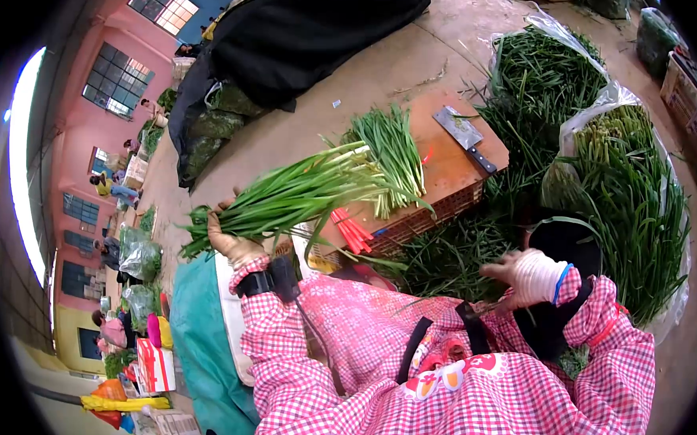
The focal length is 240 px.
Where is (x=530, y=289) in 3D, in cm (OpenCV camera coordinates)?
(26.7, 10.6, 27.4)

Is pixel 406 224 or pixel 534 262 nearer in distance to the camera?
pixel 534 262

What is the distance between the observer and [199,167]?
181.7 cm

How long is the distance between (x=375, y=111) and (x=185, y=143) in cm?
158.0

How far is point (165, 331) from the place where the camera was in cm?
157.3

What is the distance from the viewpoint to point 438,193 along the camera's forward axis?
60.4cm

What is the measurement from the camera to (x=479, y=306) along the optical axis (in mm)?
426

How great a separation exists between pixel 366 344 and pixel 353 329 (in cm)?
4.2

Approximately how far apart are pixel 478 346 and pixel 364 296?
11.19 inches

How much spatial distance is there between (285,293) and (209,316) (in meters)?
0.69

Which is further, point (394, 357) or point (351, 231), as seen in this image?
point (351, 231)

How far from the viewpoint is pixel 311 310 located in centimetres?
49.7

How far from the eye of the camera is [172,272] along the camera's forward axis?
5.670 feet

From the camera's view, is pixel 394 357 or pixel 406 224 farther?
pixel 406 224

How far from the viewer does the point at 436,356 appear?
1.185ft

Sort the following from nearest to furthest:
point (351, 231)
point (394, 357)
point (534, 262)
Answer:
1. point (534, 262)
2. point (394, 357)
3. point (351, 231)

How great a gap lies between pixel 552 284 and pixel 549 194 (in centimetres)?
38.7

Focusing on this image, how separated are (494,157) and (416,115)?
29.1 centimetres

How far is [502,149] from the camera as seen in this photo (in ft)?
1.79

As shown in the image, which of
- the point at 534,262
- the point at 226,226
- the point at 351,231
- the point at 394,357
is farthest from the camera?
the point at 351,231

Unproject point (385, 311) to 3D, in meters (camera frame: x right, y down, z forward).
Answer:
(0.087, 0.227, 0.552)

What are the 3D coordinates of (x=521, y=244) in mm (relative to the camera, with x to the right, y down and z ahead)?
(546, 83, 630)

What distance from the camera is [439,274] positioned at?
0.72 metres
